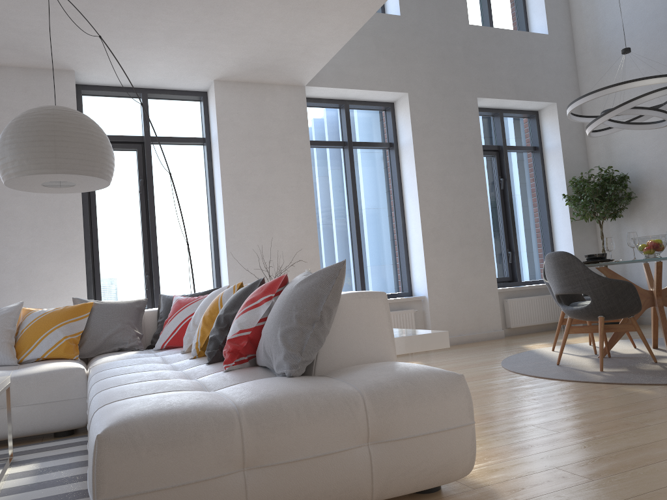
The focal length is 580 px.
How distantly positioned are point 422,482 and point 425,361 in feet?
12.1

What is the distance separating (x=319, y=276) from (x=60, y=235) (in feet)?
12.6

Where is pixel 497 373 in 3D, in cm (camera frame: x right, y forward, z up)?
(127, 446, -95)

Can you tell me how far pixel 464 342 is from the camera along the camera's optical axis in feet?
22.2

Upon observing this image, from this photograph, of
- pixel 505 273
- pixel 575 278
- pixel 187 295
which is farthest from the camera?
pixel 505 273

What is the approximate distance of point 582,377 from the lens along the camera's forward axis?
392cm

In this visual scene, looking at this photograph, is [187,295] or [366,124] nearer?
[187,295]

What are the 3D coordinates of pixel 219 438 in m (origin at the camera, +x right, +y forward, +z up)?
(-0.33, 1.68, -0.55)

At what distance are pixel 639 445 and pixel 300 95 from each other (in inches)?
193

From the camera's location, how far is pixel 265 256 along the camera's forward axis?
5.94 m

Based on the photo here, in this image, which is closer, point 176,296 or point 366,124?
point 176,296

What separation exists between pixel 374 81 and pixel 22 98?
363 cm

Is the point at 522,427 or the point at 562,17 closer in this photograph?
the point at 522,427

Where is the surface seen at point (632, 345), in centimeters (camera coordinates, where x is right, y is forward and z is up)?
(265, 512, -85)

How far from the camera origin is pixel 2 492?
244cm

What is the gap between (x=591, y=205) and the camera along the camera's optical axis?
295 inches

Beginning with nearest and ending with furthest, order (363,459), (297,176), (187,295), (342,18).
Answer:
(363,459)
(187,295)
(342,18)
(297,176)

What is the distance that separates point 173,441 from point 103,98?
5.14 m

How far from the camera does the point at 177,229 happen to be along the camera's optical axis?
6076 mm

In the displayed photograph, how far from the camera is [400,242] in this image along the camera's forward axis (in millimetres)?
7050

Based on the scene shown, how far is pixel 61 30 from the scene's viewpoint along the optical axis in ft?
15.1

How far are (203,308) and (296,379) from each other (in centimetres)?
175

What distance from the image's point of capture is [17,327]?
163 inches
